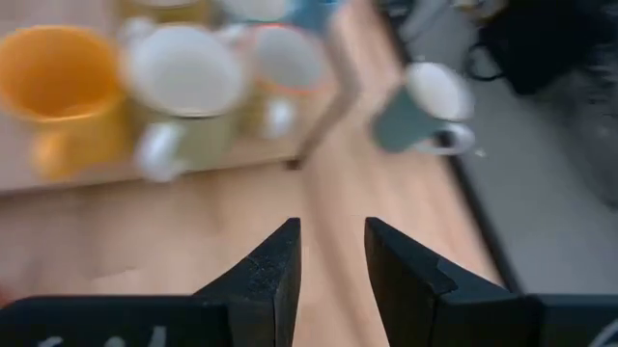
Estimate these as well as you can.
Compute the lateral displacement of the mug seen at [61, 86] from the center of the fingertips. My estimate is 22.2 centimetres left.
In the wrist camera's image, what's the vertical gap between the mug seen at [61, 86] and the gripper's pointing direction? 3.4 centimetres up in the wrist view.
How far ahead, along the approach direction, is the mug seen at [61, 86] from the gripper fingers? Approx. 18.2 centimetres.
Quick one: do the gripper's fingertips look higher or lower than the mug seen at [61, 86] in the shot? In the shot, the gripper's fingertips appear lower than the mug seen at [61, 86].
